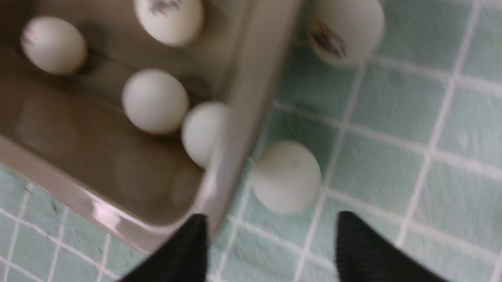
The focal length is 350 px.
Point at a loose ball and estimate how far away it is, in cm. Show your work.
Position in the image: (287, 176)
Edge pixels: (262, 153), (312, 203)
Span in pixels = √((312 − 262)² + (203 − 153)²) = 71 px
Actual span ≈ 4.3 cm
Depth = focal length × actual span / span in pixels = 350 × 4.3 / 71 = 21.2 cm
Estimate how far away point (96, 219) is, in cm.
16.5
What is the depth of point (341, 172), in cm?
21.4
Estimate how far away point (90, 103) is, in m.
0.265
